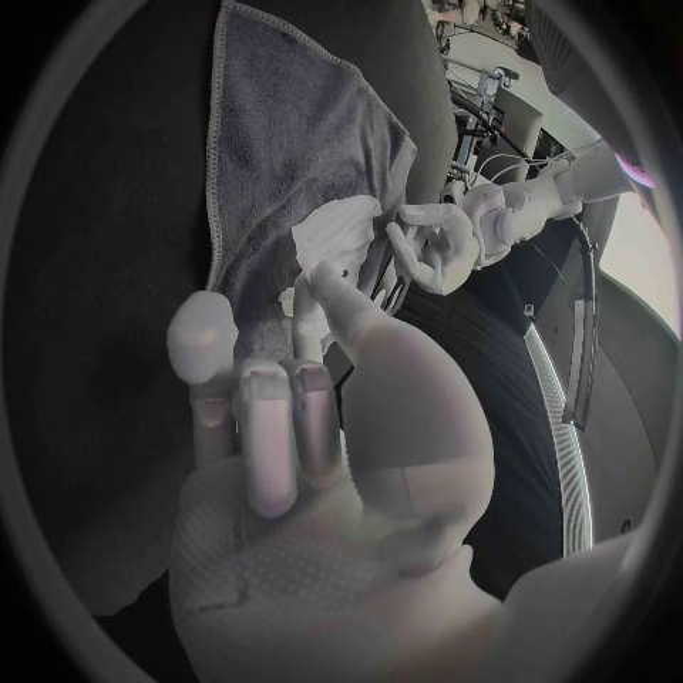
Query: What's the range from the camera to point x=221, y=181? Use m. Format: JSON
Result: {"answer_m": 0.08}
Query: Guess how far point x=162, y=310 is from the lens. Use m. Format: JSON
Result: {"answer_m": 0.09}
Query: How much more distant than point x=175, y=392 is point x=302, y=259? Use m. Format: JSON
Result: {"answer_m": 0.05}
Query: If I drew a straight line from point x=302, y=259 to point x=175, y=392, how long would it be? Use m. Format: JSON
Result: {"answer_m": 0.14}
